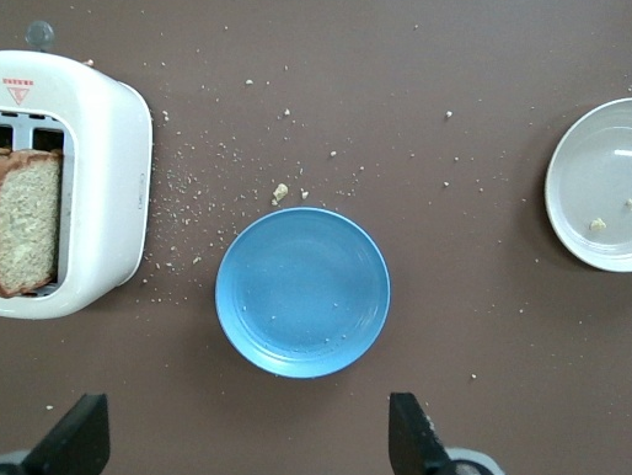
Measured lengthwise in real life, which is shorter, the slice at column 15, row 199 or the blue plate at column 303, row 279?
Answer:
the slice
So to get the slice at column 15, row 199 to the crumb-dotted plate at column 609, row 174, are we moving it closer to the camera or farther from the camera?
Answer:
farther
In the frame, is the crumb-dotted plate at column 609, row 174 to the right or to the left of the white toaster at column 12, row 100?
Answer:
right
